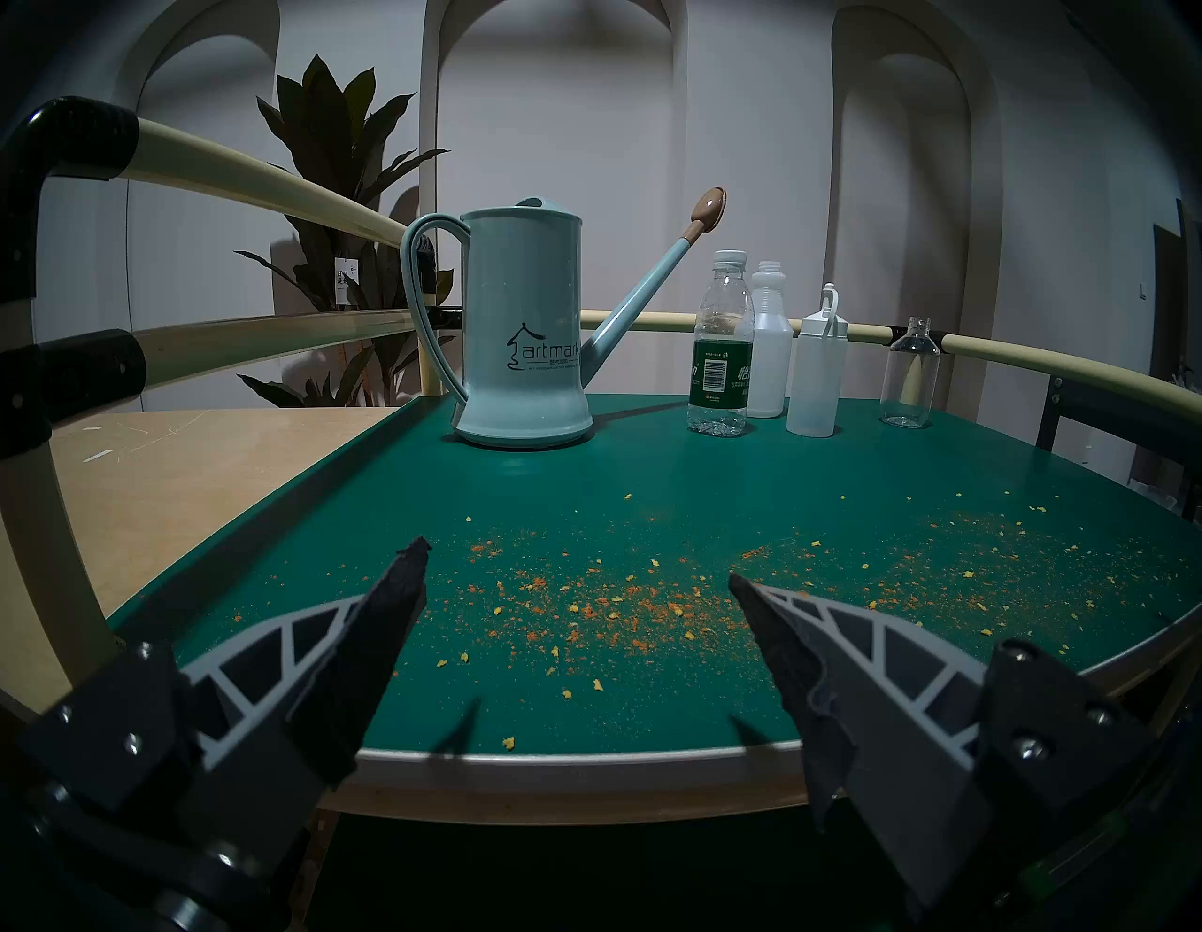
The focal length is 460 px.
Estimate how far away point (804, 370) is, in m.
0.477
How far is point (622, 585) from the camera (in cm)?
21.4
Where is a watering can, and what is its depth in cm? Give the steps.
Location: (527, 364)
Edge pixels: (561, 207), (574, 439)
Span in the image = sqrt((574 - 561)^2 + (439 - 207)^2) = 232 px
Physical span ≈ 20.2 cm
Depth = focal length * physical span / span in the image = 460 * 20.2 / 232 = 40.1 cm
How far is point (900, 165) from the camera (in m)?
1.547
